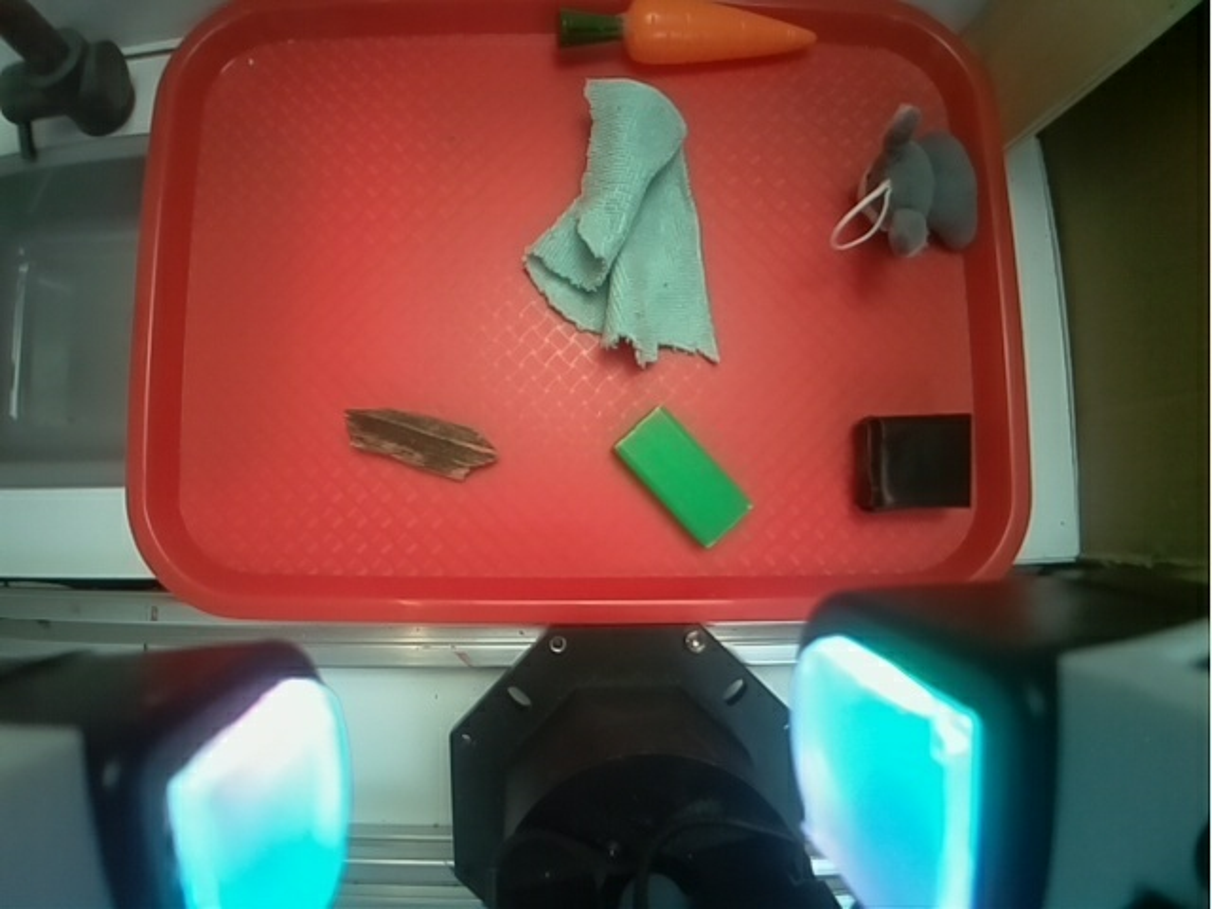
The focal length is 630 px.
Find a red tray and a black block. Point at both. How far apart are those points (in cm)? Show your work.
Red tray: pixel (247, 230), depth ≈ 29.9 cm
Black block: pixel (913, 464), depth ≈ 27.7 cm
Offset in the image plane ≈ 33.4 cm
Depth offset = 29.9 − 27.7 = 2.2 cm
Distance = √(offset in the image plane² + depth offset²) = √(33.4² + 2.2²) = 33.5 cm
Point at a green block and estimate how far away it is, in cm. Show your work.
Position in the image: (682, 476)
Opposite edges: (637, 427), (730, 529)
Size in the image = √((730 − 637)² + (529 − 427)²) = 138 px
Physical size ≈ 6.3 cm
Depth = focal length × physical size / size in the image = 630 × 6.3 / 138 = 28.8 cm
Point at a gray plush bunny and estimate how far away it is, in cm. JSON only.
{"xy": [917, 182], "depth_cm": 26.3}
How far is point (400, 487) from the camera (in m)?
0.29
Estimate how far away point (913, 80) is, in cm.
31.4
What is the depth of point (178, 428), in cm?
29.1
